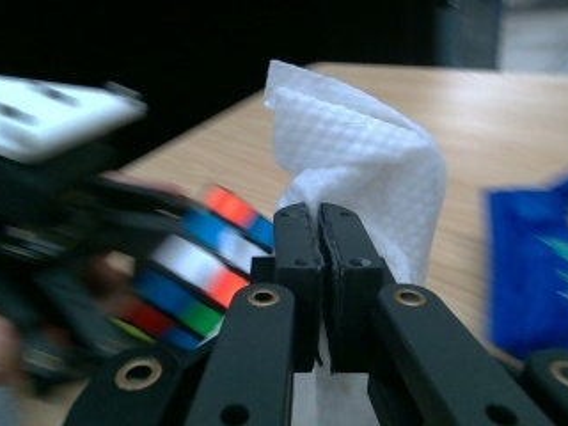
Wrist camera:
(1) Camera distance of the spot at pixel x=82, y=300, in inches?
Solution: The camera sees the spot at pixel x=82, y=300 at a depth of 5.7 inches.
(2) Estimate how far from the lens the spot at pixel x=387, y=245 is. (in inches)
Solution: The distance from the camera to the spot at pixel x=387, y=245 is 5.4 inches.
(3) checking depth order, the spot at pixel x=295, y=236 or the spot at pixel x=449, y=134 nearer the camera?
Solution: Of the spot at pixel x=295, y=236 and the spot at pixel x=449, y=134, the shallower in depth is the spot at pixel x=295, y=236.
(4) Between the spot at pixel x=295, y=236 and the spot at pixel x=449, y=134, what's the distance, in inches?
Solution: The estimated distance from the spot at pixel x=449, y=134 to the spot at pixel x=295, y=236 is 14.3 inches.
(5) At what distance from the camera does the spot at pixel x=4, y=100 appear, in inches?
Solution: The camera sees the spot at pixel x=4, y=100 at a depth of 5.2 inches.
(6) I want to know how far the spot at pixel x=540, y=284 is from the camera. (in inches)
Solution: From where the picture was taken, the spot at pixel x=540, y=284 is about 8.0 inches away.
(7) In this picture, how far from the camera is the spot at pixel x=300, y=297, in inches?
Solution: The spot at pixel x=300, y=297 lies at roughly 3.0 inches from the camera.
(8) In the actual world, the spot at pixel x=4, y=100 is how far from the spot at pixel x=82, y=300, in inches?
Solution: The spot at pixel x=82, y=300 lies at a distance from the spot at pixel x=4, y=100 of about 3.0 inches.
